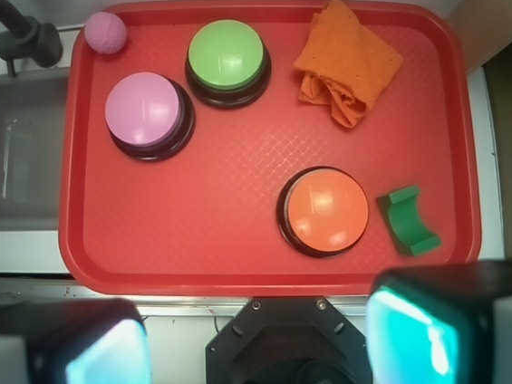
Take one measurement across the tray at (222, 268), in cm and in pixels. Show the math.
True size ≈ 41.4 cm
Edge pixels: (63, 148), (473, 148)
Apparent size = 473 - 63 = 410 px
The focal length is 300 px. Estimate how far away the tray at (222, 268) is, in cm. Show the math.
Distance from the camera = focal length · true size / apparent size = 300 · 41.4 / 410 = 30.3 cm
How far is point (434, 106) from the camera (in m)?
0.31
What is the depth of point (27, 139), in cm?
31.3
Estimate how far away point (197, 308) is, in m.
0.30
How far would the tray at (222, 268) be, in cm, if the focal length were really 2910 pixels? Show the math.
Distance from the camera = focal length · true size / apparent size = 2910 · 41.4 / 410 = 293.8 cm
